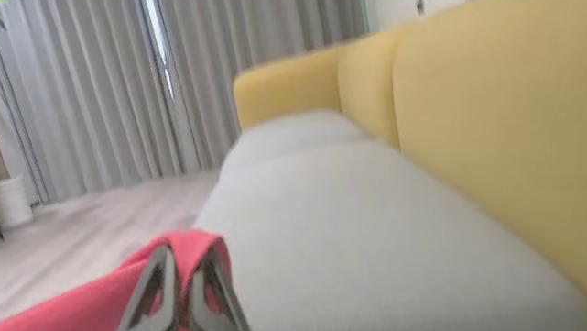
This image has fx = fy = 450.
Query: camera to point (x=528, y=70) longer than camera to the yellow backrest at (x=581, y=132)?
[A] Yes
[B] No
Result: A
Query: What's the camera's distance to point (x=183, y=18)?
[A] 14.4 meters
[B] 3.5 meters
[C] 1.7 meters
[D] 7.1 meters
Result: B
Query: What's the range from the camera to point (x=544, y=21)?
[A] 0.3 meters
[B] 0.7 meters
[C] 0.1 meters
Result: B
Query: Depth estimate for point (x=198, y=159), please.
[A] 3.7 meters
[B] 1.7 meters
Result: A
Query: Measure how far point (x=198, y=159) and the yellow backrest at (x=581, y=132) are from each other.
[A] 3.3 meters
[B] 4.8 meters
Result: A
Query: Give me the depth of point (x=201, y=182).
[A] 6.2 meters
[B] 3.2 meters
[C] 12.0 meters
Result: B
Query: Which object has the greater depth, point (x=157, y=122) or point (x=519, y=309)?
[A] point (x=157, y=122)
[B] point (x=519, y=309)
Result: A
